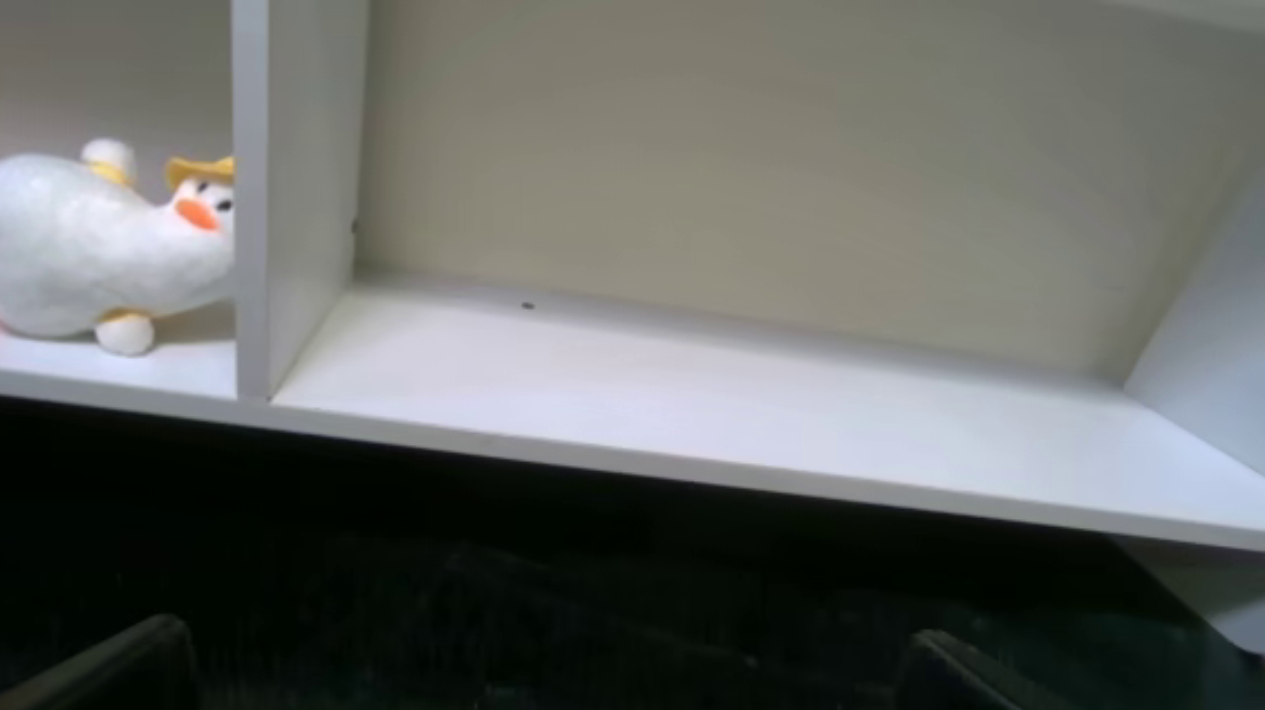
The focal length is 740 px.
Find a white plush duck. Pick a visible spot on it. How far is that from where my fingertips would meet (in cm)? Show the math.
Where the fingertips would meet: at (549, 635), depth ≈ 9.9 cm
White plush duck: at (95, 260), depth ≈ 29.2 cm
Ahead = object depth − fingertip depth = 29.2 − 9.9 = 19.3 cm
Right of the fingertips ≈ -18.2 cm
Down from the fingertips ≈ -9.0 cm
Straight-line distance = √(ahead² + right² + down²) = √(19.3² + (-18.2)² + (-9.0)²) = 28.0 cm
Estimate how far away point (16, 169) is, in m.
0.29
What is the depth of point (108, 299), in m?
0.30
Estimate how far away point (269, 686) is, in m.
0.28
